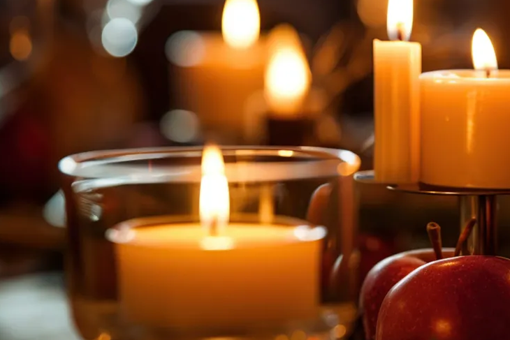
Input: Length of the glass rim at [191, 170]?
A: 4.3 inches
B: 1.9 inches
Output: A
Input: If you measured straight from the metal candle holder at [476, 203] to the glass rim at [191, 170] with a ruler, what would you get?
A: 4.2 inches
B: 1.5 inches
C: 0.9 inches
D: 2.5 inches
Output: A
